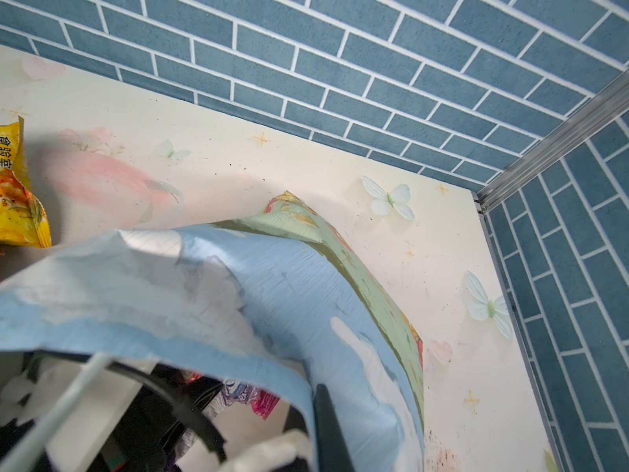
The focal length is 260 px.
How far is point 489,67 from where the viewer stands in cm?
41.0

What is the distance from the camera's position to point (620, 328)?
0.375m

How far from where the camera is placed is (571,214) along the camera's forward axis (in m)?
0.468

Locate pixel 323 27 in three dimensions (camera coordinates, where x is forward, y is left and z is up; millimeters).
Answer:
(374, -12, 265)

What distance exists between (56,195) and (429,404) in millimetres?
517

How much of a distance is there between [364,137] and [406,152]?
0.094 metres

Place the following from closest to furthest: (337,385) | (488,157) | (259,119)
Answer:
(337,385) → (259,119) → (488,157)

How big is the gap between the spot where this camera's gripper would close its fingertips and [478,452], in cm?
36.9

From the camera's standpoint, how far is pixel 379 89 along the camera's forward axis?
0.440 meters

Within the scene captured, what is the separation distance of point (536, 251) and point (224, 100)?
0.623m

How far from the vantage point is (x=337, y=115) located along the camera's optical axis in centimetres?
47.7

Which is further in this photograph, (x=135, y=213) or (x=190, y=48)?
(x=190, y=48)

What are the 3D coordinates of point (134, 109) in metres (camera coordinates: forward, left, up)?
(0.405, 0.274, 0.179)

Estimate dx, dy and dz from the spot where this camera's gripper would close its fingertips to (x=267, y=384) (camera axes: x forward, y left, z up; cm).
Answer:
(-1.5, 1.1, 1.3)

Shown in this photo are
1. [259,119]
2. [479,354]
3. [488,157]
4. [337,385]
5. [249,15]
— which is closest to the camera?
[337,385]

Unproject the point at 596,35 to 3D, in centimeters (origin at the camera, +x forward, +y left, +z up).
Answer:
(37.8, -37.9, 25.3)

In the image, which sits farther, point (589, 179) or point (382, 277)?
point (589, 179)

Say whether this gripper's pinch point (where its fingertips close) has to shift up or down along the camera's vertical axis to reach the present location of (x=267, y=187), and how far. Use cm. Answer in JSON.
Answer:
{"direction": "up", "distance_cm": 12.3}

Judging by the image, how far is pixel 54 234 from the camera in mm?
291

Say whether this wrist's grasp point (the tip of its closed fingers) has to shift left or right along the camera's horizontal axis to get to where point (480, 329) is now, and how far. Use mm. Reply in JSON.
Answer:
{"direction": "right", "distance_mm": 264}

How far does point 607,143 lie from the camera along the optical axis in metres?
0.442

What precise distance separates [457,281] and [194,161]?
0.456m

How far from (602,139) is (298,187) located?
1.642ft

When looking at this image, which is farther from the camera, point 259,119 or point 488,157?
point 488,157

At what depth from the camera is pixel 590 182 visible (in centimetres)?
45.2

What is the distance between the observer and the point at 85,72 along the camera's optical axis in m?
0.409

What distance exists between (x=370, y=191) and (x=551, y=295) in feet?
1.165
